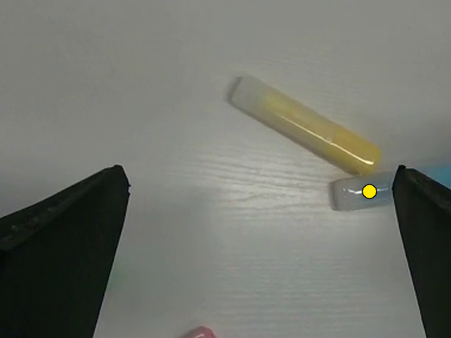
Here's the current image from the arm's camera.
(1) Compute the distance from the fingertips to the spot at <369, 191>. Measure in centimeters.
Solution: 21.2
